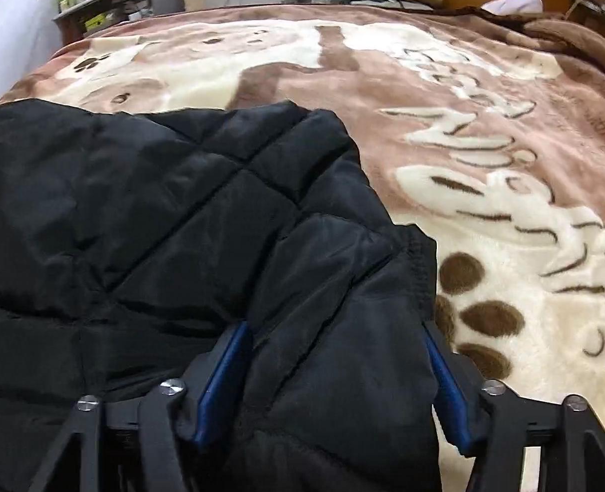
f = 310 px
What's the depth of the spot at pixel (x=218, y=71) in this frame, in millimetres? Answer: Around 421 millimetres.
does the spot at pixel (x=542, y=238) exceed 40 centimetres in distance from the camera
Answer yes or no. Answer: No.
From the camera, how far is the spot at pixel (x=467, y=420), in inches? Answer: That's 2.4 inches.
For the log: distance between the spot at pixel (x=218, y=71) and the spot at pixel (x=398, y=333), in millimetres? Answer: Estimated: 477 millimetres.
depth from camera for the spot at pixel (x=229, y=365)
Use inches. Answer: Maybe 3.6 inches.
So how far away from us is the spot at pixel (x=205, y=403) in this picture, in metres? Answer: 0.072 metres from the camera.
